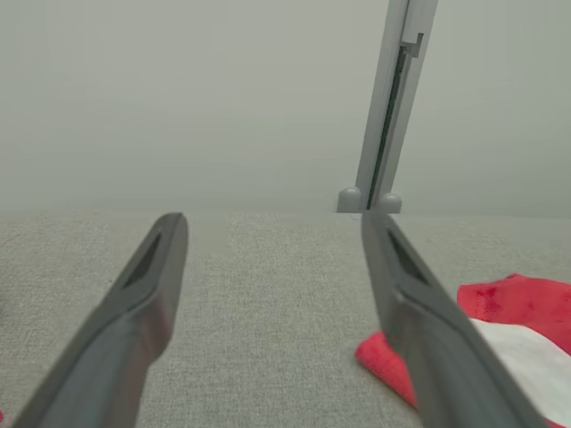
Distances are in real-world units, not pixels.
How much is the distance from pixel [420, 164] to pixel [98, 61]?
About 20.8in

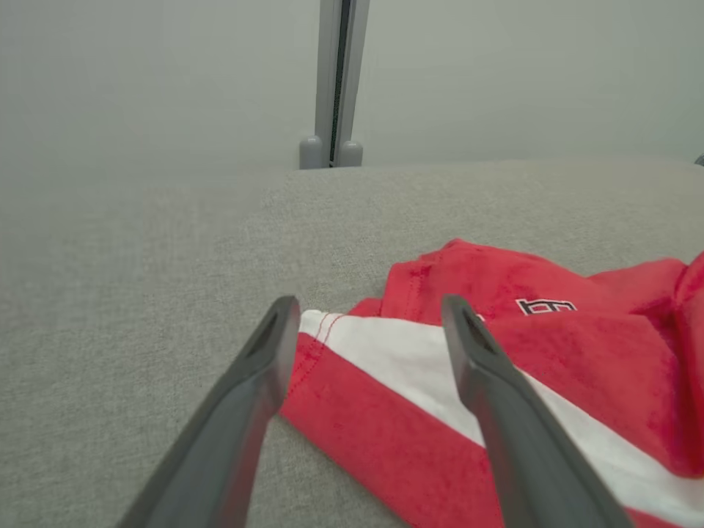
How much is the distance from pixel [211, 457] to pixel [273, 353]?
About 1.0in

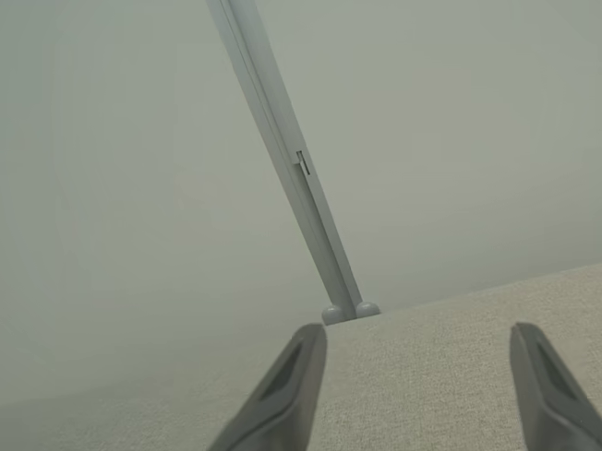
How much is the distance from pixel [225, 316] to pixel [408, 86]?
About 19.8in

